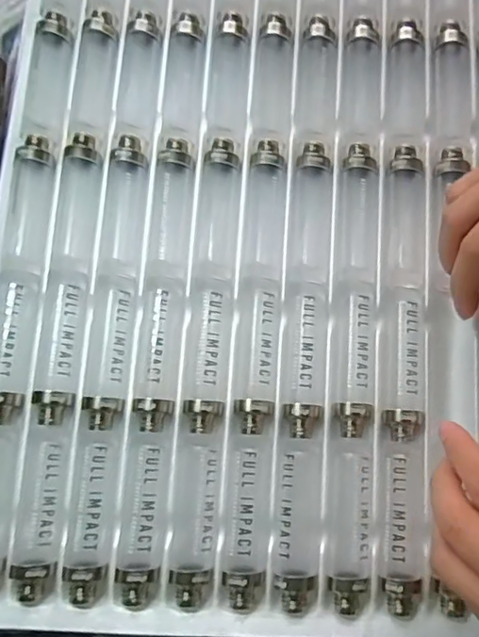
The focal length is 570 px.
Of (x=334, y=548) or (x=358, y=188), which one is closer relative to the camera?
(x=334, y=548)

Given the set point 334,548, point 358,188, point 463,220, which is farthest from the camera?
point 358,188

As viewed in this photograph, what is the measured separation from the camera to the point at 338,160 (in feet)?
1.068

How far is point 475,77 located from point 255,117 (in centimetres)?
13.8

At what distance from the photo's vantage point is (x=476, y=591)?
21.3 cm

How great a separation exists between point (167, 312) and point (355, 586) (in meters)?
0.174

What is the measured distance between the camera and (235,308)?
1.062ft

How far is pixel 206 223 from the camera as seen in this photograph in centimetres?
33.6

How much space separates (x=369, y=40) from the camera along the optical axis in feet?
1.101

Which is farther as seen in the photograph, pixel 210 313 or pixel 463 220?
pixel 210 313

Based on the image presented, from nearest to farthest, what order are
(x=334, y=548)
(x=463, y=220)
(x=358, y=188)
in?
(x=463, y=220)
(x=334, y=548)
(x=358, y=188)

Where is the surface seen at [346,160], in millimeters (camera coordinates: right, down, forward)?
(65, -92, 324)

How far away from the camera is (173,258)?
33.1 cm

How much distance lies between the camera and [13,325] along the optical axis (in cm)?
33.5

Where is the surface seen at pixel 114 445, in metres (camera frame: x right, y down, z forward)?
(-0.063, 0.068, 0.316)

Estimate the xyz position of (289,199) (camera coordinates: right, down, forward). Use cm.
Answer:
(3.1, -6.9, 32.9)

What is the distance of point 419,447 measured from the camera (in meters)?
0.293

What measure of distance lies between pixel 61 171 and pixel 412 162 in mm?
203

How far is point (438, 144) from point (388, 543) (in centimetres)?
22.5

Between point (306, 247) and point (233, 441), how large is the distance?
0.115 meters

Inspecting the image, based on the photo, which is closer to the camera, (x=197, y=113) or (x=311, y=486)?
(x=311, y=486)

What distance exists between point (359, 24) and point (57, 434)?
295 mm

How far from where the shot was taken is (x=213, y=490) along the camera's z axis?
0.982 feet
